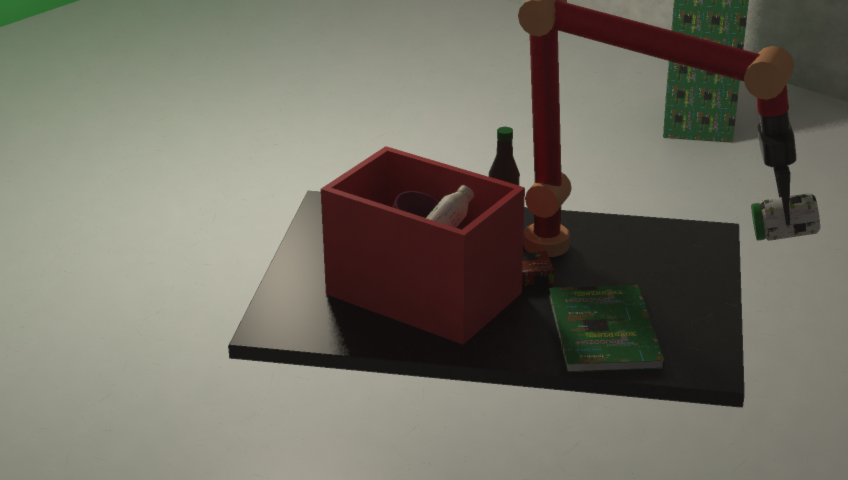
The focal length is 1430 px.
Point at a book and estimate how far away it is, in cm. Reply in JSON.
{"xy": [605, 329], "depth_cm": 249.6}
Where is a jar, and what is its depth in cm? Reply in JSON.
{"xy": [775, 218], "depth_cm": 249.2}
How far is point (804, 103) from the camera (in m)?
4.807
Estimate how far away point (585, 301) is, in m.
2.574
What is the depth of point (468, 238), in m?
2.394
